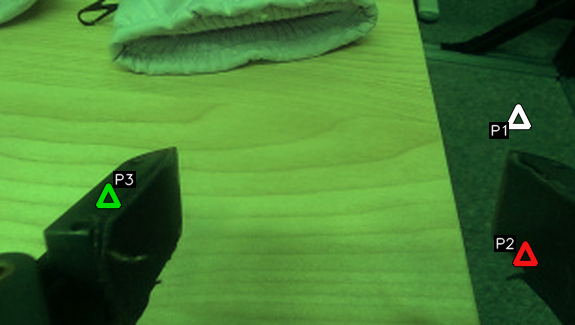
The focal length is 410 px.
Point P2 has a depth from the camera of 8 cm.
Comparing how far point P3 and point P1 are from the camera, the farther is point P1.
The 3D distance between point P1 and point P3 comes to 120 cm.
